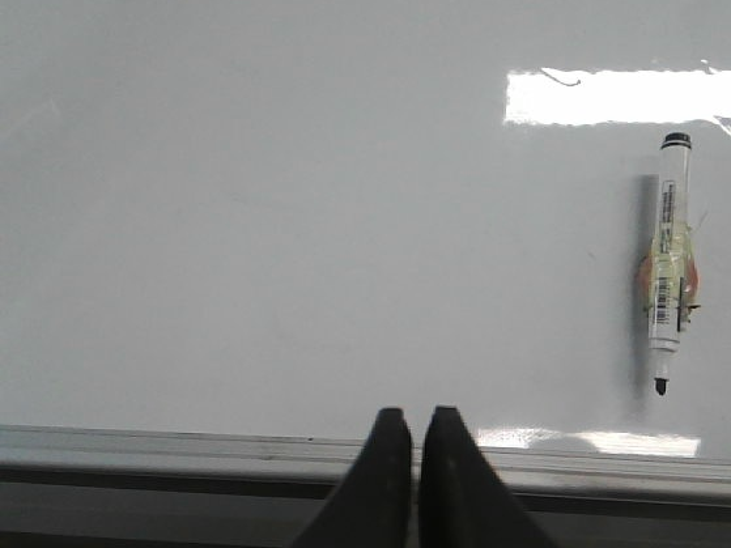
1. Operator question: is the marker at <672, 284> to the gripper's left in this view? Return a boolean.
false
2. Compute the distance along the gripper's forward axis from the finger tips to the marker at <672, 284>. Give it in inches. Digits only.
7.7
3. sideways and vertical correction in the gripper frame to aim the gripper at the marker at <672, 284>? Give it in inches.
right: 5.0, down: 1.8
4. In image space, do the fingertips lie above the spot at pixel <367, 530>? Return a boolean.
true
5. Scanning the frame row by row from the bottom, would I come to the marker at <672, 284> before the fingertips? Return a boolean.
false
